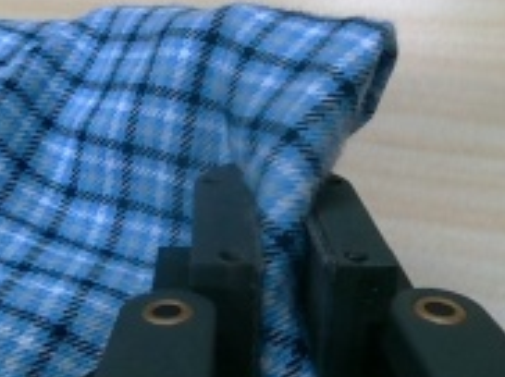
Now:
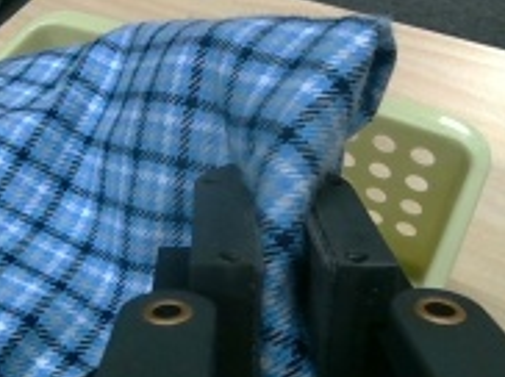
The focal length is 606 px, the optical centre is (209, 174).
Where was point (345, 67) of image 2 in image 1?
moved
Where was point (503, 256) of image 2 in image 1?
out of view
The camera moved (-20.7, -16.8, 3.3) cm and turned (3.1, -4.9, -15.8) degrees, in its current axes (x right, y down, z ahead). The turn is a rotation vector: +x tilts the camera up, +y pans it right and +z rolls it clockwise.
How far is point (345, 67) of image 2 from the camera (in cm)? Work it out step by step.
Match in image 1: it moved, so can't triangulate
Estimated depth ~ 9.6 cm
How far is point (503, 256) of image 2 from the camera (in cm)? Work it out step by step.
Match in image 1: out of view, so can't triangulate
Estimated depth ~ 26.8 cm
